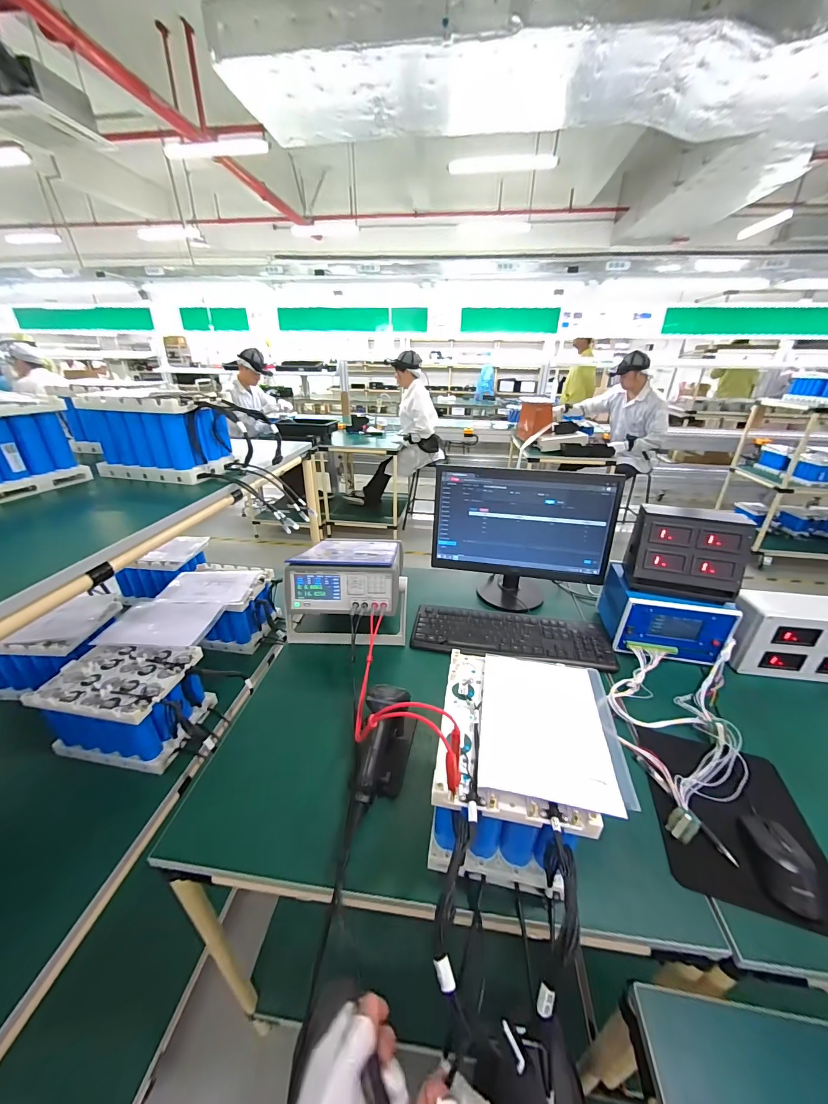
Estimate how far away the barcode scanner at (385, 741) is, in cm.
58.6
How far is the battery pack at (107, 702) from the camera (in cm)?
77.3
